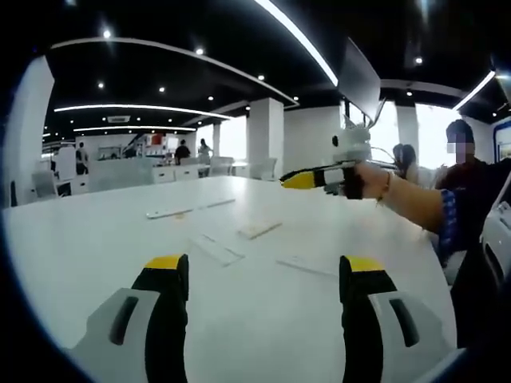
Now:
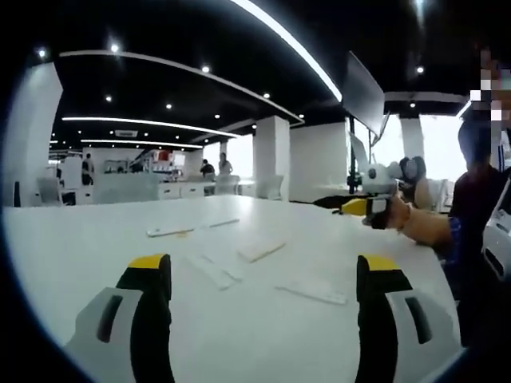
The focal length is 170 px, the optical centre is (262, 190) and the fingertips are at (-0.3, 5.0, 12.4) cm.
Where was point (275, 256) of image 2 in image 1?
[273, 233]
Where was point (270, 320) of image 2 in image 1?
[271, 294]
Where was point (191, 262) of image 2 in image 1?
[193, 242]
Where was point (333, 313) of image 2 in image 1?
[330, 288]
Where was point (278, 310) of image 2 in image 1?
[278, 285]
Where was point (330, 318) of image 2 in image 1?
[327, 293]
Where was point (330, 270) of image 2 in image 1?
[326, 247]
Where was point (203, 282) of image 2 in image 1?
[204, 260]
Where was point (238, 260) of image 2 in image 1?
[238, 238]
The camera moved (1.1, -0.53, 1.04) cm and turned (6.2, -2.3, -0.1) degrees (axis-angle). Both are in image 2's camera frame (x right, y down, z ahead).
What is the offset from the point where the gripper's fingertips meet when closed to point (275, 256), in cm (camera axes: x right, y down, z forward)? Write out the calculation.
Same point in image 1: (273, 233)
Lens distortion: small
With the camera's turn undone = (273, 233) rotated by (-6.2, 2.3, 0.1) degrees = (280, 253)
Disparity in x = 280 − 275 = 5 px, too small to triangulate
Estimated depth ≈ 32.1 cm
Right of the camera ≈ 2.6 cm
Down from the camera ≈ 13.2 cm
From the fingertips = (right, down, depth) − fingertips = (2.6, 13.2, 32.1) − (-0.3, 5.0, 12.4) = (2.9, 8.2, 19.7) cm
If I closed now, would that point be between the fingertips? no
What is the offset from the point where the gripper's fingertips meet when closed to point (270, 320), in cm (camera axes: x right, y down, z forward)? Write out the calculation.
Same point in image 1: (271, 294)
Lens distortion: too large to triangulate
Estimated depth ≈ 14.6 cm
Right of the camera ≈ 0.9 cm
Down from the camera ≈ 14.3 cm
From the fingertips = (right, down, depth) − fingertips = (0.9, 14.3, 14.6) − (-0.3, 5.0, 12.4) = (1.2, 9.3, 2.2) cm
If I closed now, would that point be between the fingertips? no
